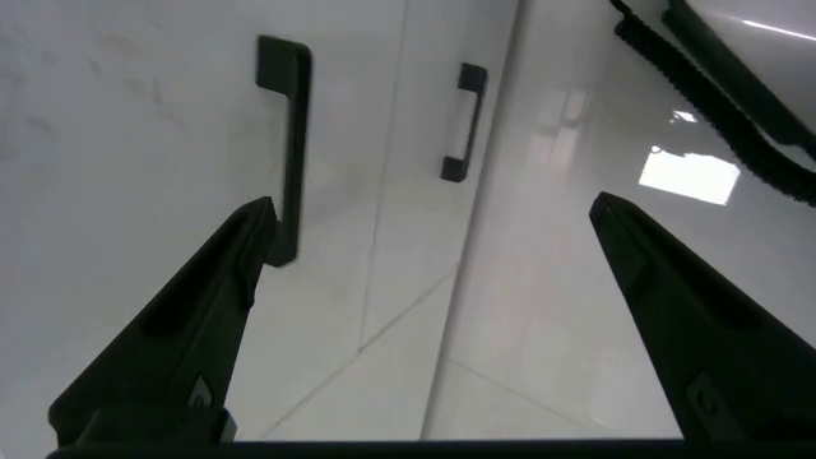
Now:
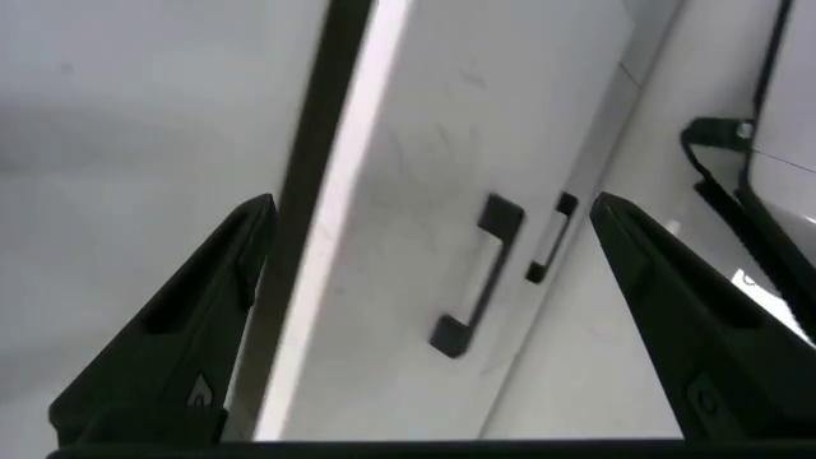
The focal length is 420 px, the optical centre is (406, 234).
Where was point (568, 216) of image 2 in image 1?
[478, 94]
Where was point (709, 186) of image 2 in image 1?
[630, 23]
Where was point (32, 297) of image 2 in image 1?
out of view
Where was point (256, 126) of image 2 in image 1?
out of view
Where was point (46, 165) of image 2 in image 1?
out of view
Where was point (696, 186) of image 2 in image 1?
[617, 30]
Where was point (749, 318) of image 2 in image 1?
on the gripper
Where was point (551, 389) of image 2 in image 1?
[503, 292]
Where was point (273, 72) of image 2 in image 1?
out of view
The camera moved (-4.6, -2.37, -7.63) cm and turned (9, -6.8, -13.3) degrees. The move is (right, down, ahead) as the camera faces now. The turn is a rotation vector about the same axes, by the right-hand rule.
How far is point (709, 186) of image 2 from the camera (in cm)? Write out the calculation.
Match in image 1: (630, 23)
Lens distortion: small
Without the rotation = (630, 23) rotated by (-9, 6.8, 13.3) degrees = (721, 149)
Shift in y = 149 - 186 = -37 px
Pixels from centre = 149 - 234 = -85 px
Depth = (focal length * move down - pixels from centre * move ahead) / shift = (420 * (-2.37) - (-85) * (-7.63)) / (-37) = (-995.4 - 648.55) / (-37) = -1643.95 / (-37) = 44.4 cm
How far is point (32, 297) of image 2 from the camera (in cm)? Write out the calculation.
Match in image 1: out of view, so can't triangulate
Estimated depth ~ 14.0 cm
